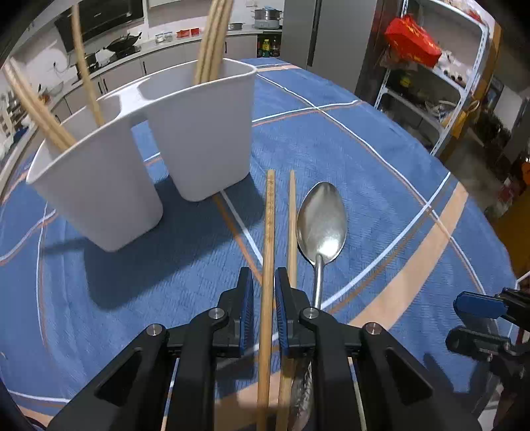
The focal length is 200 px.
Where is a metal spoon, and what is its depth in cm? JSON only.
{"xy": [321, 219], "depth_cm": 13.6}
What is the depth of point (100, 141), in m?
0.068
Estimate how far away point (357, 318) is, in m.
0.114
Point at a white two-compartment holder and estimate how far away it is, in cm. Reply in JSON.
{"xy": [199, 133], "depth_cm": 10.7}
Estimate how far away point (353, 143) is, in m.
0.214
